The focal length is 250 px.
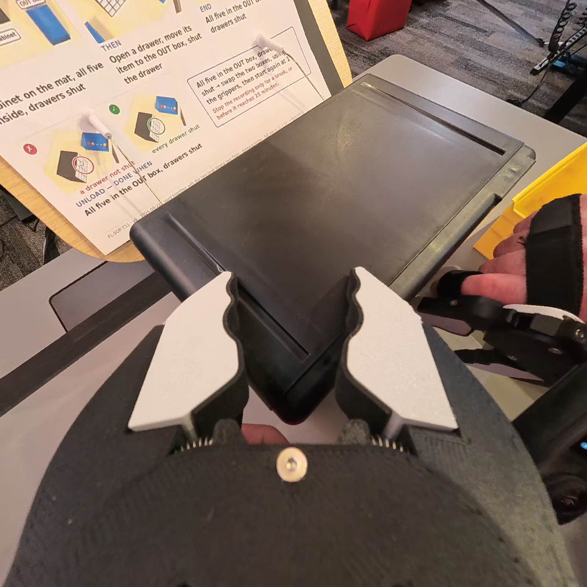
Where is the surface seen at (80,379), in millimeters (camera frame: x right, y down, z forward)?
(-283, 115, 328)

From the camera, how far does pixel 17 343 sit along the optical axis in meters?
0.349

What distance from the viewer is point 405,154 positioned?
18.3 cm

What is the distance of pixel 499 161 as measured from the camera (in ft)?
0.584

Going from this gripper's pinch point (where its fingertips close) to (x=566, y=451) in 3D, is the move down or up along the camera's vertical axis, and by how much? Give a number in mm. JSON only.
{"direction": "down", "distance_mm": 82}

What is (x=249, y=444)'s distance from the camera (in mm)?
52

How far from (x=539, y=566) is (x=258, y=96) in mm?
316

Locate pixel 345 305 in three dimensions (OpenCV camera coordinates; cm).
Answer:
(2.8, 0.7, 13.5)

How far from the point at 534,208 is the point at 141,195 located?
1.969ft

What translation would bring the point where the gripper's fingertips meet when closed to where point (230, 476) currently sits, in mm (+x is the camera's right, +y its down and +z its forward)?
(-13, 45, -95)

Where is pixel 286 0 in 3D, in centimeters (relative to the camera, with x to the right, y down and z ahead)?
(-0.7, -28.1, 23.7)

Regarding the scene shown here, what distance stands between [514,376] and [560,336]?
0.350ft

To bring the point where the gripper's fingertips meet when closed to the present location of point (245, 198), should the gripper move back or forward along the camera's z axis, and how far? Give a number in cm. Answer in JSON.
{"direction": "forward", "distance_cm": 2.5}

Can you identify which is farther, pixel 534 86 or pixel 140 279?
pixel 534 86

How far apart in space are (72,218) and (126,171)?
0.175 feet

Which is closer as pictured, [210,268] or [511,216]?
[210,268]

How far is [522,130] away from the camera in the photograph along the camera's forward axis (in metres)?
0.515

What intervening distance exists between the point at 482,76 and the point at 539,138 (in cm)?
203.3

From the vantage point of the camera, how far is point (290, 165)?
18.0 centimetres

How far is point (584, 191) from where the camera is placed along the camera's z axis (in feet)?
1.296

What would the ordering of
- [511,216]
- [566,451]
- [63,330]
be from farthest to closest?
1. [63,330]
2. [511,216]
3. [566,451]

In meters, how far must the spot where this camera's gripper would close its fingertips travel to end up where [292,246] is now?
0.020

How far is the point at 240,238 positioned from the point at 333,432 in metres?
0.263

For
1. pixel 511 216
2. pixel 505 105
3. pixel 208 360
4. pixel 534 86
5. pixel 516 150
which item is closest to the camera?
pixel 208 360

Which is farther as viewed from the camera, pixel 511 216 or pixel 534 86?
pixel 534 86

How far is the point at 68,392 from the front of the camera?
1.055 ft

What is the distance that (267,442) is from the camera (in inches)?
11.31
